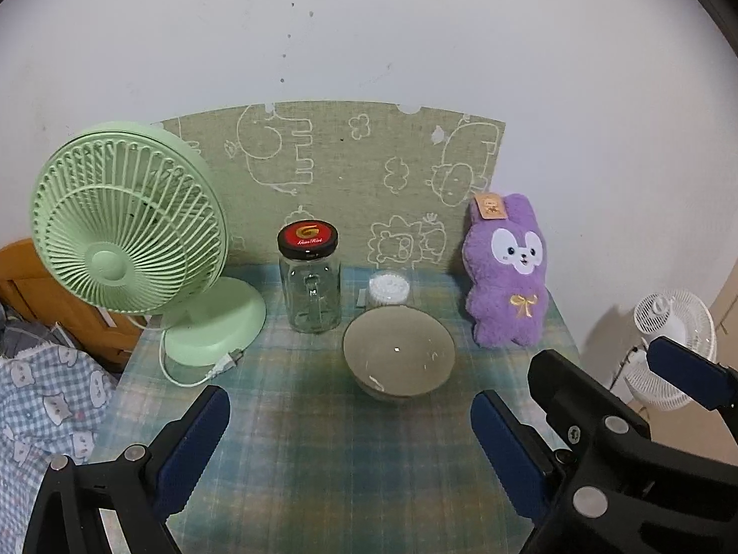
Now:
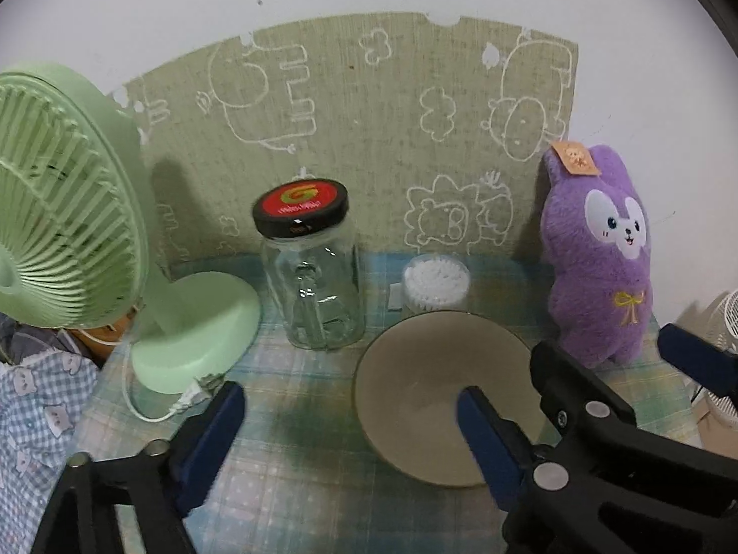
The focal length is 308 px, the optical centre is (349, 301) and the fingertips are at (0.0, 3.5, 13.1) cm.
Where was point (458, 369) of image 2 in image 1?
[404, 342]
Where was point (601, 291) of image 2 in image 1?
[501, 295]
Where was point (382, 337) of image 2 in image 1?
[353, 324]
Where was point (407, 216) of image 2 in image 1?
[370, 242]
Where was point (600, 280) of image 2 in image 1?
[501, 288]
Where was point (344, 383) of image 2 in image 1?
[330, 353]
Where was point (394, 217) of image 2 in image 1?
[361, 242]
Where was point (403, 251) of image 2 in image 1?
[366, 266]
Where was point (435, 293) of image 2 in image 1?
[388, 295]
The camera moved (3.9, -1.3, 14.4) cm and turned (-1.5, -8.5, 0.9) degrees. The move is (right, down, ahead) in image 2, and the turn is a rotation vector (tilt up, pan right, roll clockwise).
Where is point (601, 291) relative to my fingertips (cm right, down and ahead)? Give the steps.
In image 1: (501, 295)
Lens distortion: too large to triangulate
Depth ≈ 20.0 cm
Right of the camera ≈ 21.8 cm
Down from the camera ≈ -0.9 cm
Offset = (right, down, depth) − fingertips = (21.8, -0.9, 20.0) − (0.0, 3.5, 13.1) = (21.8, -4.4, 6.9) cm
Between the fingers? no
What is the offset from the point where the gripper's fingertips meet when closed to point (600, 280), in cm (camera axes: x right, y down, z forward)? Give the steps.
In image 1: (501, 288)
Lens distortion: too large to triangulate
Depth ≈ 20.0 cm
Right of the camera ≈ 21.7 cm
Down from the camera ≈ -1.8 cm
Offset = (right, down, depth) − fingertips = (21.7, -1.8, 20.0) − (0.0, 3.5, 13.1) = (21.7, -5.3, 6.9) cm
Between the fingers? no
